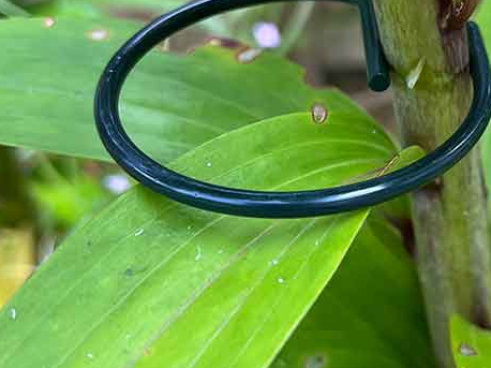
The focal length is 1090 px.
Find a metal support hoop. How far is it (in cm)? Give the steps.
Location: (284, 197)
Edges: (94, 107), (487, 117)
Apparent size = √((487 − 94)² + (117 − 107)²) = 393 px
Actual size ≈ 6.5 cm
Depth = focal length × actual size / apparent size = 1090 × 6.5 / 393 = 18.0 cm
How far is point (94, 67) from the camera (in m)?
0.223
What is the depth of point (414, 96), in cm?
19.4
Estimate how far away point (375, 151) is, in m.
0.199
